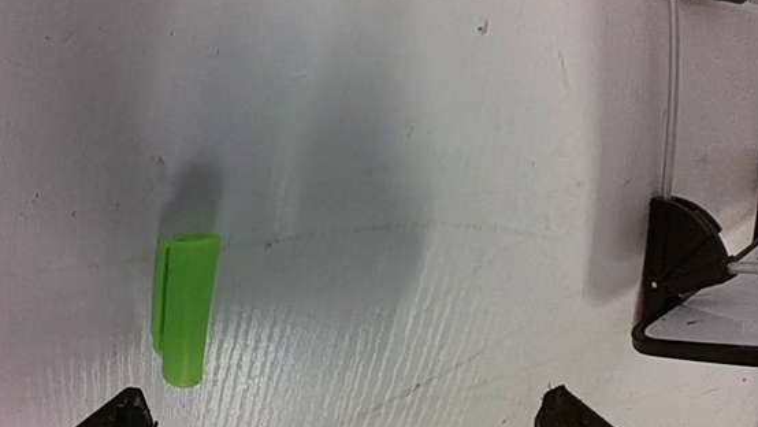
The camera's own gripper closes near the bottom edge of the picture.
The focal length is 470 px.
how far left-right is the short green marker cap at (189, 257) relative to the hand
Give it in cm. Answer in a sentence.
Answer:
I need to move sideways to line up with the short green marker cap at (189, 257), and the move is 4.0 cm to the left.
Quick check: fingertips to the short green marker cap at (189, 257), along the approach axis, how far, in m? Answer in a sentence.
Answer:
The short green marker cap at (189, 257) lies ahead of the gripper tips, along the gripper axis, by 0.027 m.
